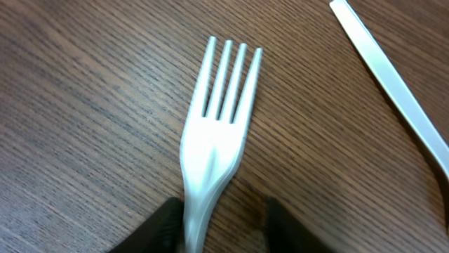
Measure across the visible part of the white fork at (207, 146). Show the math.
True size ≈ 2.8 cm
Edges: (181, 140), (241, 154)
Apparent size = √((241 − 181)² + (154 − 140)²) = 62 px
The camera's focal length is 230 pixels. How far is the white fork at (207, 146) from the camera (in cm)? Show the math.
Depth = focal length × true size / apparent size = 230 × 2.8 / 62 = 10.4 cm
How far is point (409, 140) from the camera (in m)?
0.111
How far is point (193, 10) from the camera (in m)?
0.112
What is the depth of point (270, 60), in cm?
11.1
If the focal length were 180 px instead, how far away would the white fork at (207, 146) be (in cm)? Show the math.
Depth = focal length × true size / apparent size = 180 × 2.8 / 62 = 8.1 cm
